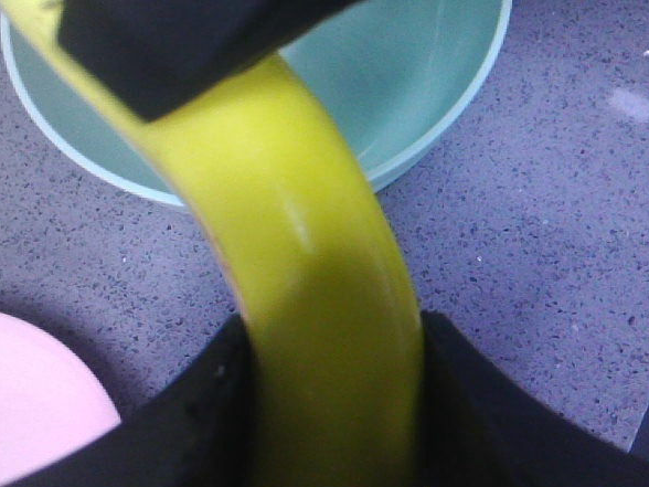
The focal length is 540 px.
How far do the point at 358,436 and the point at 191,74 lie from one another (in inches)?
2.43

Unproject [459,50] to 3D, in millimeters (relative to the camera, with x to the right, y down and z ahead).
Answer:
(57, -81, 226)

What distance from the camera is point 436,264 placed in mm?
266

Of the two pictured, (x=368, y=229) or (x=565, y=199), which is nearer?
(x=368, y=229)

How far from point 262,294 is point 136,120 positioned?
3.7 cm

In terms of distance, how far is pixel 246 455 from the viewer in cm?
6.4

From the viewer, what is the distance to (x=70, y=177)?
0.939 feet

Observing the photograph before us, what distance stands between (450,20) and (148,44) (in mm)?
189

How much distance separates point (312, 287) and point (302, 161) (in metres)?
0.021

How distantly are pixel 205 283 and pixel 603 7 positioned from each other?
10.64 inches

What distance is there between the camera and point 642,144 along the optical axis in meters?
0.281

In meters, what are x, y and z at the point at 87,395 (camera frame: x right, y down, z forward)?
(-0.099, 0.063, 0.234)

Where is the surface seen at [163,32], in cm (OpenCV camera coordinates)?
(-2.4, -3.2, 8.2)

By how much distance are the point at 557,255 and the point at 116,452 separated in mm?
241

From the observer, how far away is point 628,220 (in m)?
0.269

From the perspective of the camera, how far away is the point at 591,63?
297mm

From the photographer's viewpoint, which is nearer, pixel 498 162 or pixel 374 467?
pixel 374 467

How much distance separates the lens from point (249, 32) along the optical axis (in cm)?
7.9

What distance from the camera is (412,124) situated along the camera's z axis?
254mm

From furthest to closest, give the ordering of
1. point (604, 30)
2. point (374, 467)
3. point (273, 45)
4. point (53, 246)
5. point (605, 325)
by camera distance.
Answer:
point (604, 30) → point (53, 246) → point (605, 325) → point (273, 45) → point (374, 467)

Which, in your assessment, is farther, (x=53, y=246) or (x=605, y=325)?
(x=53, y=246)

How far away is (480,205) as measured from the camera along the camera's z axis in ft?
0.900

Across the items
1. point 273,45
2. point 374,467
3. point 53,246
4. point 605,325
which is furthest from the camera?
point 53,246
